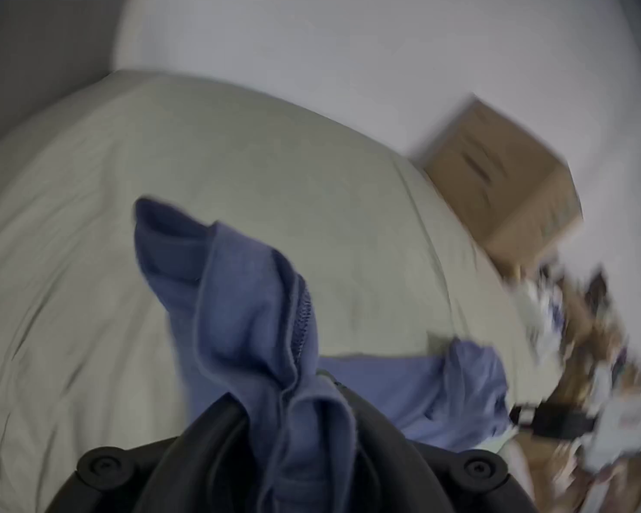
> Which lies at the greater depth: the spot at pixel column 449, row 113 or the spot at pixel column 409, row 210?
the spot at pixel column 449, row 113
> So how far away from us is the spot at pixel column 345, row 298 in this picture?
13.3 inches
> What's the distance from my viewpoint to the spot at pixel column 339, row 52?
29.3 inches
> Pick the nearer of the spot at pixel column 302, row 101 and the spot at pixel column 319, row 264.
the spot at pixel column 319, row 264
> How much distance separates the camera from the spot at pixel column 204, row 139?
18.0 inches
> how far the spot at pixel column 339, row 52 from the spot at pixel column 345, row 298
37.2 inches
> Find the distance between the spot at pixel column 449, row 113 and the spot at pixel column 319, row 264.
45.1 inches
